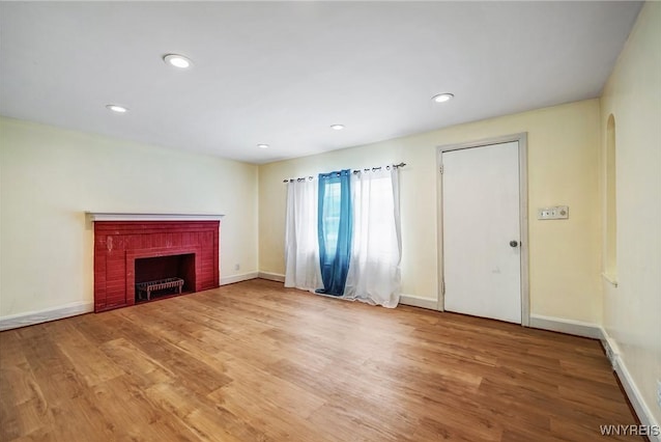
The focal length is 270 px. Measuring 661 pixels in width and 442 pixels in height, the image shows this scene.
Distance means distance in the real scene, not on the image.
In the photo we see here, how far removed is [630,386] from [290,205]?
4332 millimetres

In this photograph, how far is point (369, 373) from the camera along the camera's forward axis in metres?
2.08

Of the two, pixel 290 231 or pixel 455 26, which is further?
pixel 290 231

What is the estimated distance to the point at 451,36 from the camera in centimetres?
170

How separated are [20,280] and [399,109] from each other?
15.0ft

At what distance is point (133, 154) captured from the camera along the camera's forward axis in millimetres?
3890

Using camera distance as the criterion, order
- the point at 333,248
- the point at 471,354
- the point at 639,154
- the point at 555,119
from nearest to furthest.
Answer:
the point at 639,154, the point at 471,354, the point at 555,119, the point at 333,248

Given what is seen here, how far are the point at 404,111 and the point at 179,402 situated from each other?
10.2ft

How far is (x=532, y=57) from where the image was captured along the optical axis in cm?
192

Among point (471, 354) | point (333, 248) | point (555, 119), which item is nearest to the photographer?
point (471, 354)

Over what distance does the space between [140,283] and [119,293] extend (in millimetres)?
463

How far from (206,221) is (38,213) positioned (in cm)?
197

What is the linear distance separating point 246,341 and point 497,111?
351cm

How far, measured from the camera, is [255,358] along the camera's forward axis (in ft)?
7.51

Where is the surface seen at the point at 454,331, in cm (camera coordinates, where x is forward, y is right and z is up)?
(282, 129, -115)

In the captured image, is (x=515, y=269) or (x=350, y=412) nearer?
(x=350, y=412)

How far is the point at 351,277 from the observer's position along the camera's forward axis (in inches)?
164

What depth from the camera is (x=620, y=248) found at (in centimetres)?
192

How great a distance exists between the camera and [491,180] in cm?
311

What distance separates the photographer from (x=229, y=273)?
5.07 meters

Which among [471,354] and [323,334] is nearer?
[471,354]

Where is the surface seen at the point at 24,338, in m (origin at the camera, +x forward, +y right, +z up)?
(2.69, -3.05, -1.17)

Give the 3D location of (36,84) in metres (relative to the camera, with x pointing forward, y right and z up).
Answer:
(2.24, -2.44, 1.13)
